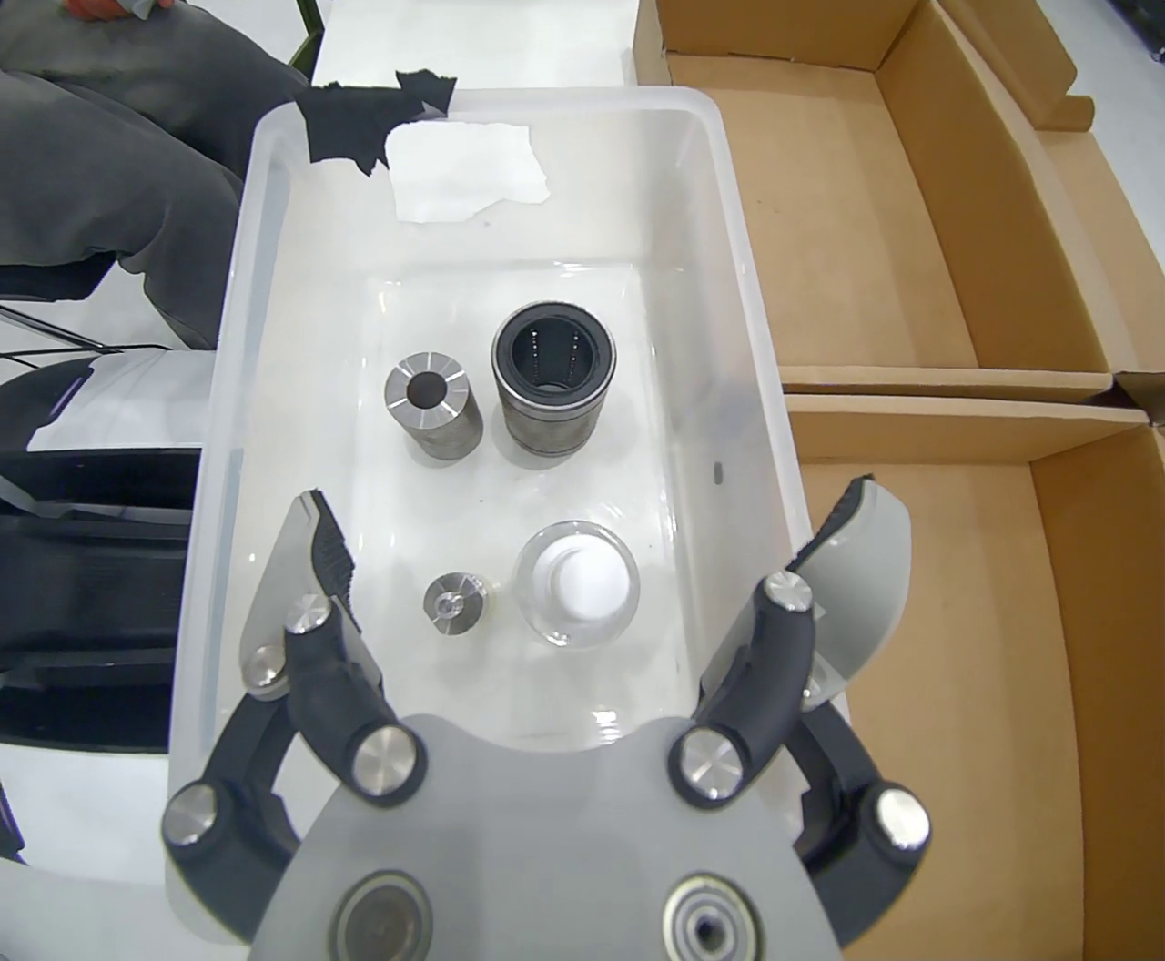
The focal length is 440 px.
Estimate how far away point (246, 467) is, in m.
0.149
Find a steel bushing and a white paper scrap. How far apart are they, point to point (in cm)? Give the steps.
Steel bushing: pixel (430, 400), depth ≈ 20.2 cm
White paper scrap: pixel (464, 175), depth ≈ 21.0 cm
Gap in the image plane ≈ 11.4 cm
Depth gap = 21.0 − 20.2 = 0.8 cm
Total distance = √(gap in the image plane² + depth gap²) = √(11.4² + 0.8²) = 11.4 cm
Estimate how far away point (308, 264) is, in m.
0.219
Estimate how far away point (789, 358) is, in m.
0.259
